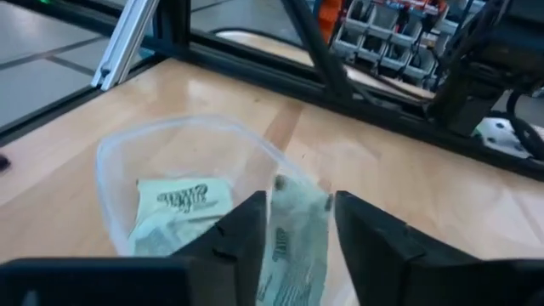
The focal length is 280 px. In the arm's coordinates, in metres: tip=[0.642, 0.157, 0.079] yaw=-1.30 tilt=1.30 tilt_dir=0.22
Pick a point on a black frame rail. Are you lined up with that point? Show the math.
Black frame rail: at (318, 84)
Going straight down, the gripper lands at: (265, 292)
Gap right in the picture ≈ 0.050 m
Gap up in the picture ≈ 0.241 m
Picture right, in the arm's axes = (cos(yaw), sin(yaw)) = (cos(-1.30), sin(-1.30)) = (0.267, -0.964)
Picture up, in the arm's axes = (-sin(yaw), cos(yaw)) = (0.964, 0.267)
Move = gap right × picture right + gap up × picture up = 0.050 × (0.267, -0.964) + 0.241 × (0.964, 0.267) = (0.246, 0.016) m
Target = tip + move = (0.642, 0.157) + (0.246, 0.016) = (0.888, 0.173) m
Distance to move = √(0.246² + 0.016²) = 0.247 m
Lined up (within 0.02 m)? 0.247 ≥ 0.02, so no
